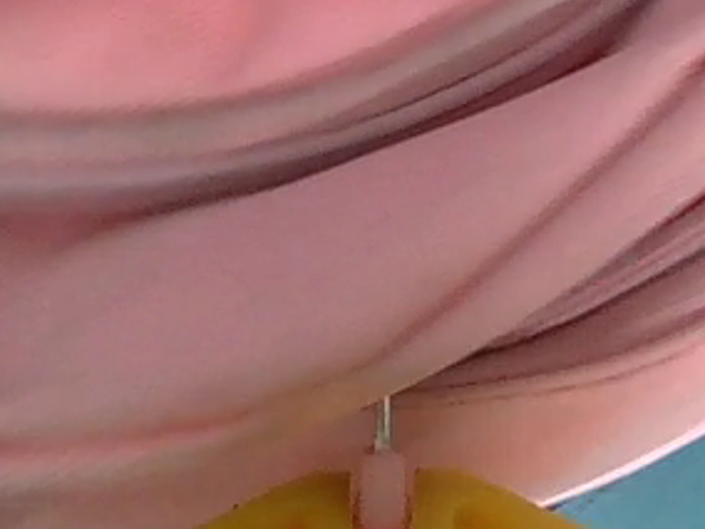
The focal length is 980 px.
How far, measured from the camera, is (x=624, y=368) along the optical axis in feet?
0.34

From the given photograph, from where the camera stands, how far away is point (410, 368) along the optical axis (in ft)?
0.34

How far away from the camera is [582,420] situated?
107 mm

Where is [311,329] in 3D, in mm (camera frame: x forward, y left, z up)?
(101, 4, -6)

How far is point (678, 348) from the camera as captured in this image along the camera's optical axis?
0.10 metres

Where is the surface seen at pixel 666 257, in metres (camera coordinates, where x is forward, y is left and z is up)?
(0.102, -0.033, 0.001)

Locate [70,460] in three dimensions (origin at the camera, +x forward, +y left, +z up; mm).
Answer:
(104, 29, -20)

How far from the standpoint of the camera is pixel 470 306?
10.0cm

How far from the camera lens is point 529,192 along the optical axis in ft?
0.32

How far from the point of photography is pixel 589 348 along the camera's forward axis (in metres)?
0.11

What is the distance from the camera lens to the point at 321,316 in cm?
10.0

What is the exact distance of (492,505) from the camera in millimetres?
86
